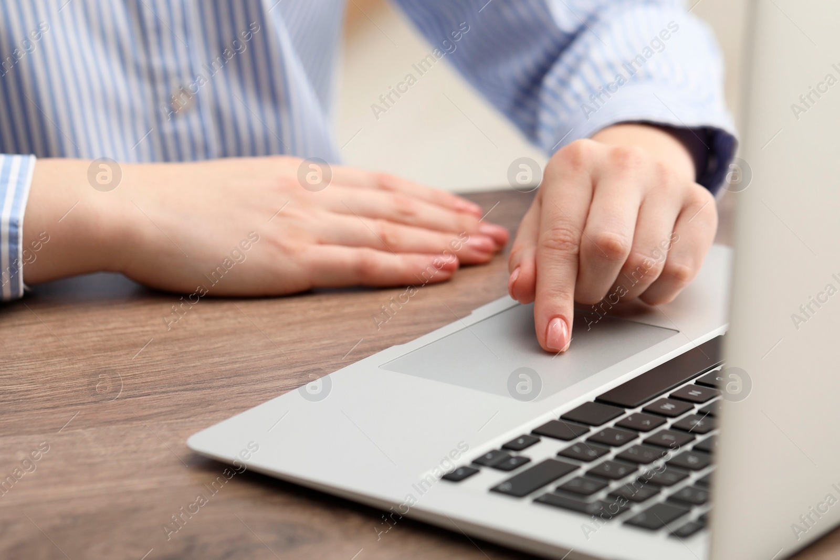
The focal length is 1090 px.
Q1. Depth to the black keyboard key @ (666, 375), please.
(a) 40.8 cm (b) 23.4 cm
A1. a

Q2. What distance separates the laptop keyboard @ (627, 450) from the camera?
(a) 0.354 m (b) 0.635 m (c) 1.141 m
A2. a

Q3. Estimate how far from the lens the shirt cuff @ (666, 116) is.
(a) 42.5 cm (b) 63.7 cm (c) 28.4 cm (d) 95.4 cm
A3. b

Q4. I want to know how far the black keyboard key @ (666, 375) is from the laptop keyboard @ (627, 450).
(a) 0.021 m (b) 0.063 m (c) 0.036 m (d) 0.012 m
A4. b

